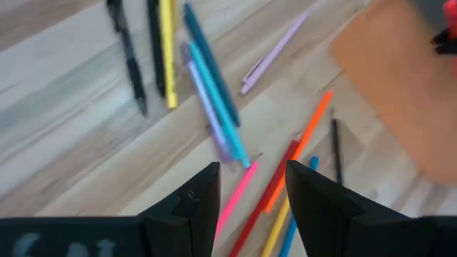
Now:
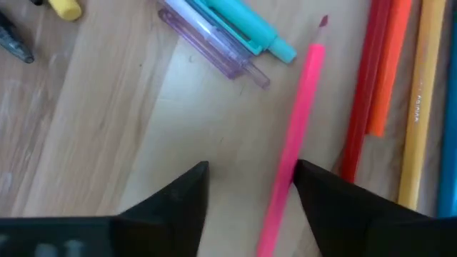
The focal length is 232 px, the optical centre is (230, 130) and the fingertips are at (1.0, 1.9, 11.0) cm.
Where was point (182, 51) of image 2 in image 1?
[204, 144]
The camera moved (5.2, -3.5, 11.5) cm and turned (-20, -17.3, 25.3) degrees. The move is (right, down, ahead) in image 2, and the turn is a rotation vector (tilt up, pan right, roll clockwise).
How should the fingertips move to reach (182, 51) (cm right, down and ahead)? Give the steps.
In image 1: (204, 144)
Lens distortion: small
Without the rotation = (204, 144) rotated by (20, 17.3, -25.3) degrees = (264, 57)
Disparity in x = 264 - 182 = 82 px
Pixels from centre = 264 - 230 = 34 px
Depth = (focal length × move right - pixels from centre × move ahead) / disparity = (232 × 5.2 - 34 × 11.5) / 82 = (1206.4 - 391) / 82 = 815.4 / 82 = 9.9 cm
Right of the camera = (x - centre x) × depth / focal length = (182 - 230) × 9.9 / 232 = -2.0 cm
Down from the camera = (y - centre y) × depth / focal length = (51 - 130) × 9.9 / 232 = -3.4 cm
From the fingertips = (right, down, depth) - fingertips = (-2.0, -3.4, 9.9) - (1.0, 1.9, 11.0) = (-3.0, -5.3, -1.1) cm
Between the fingers? no
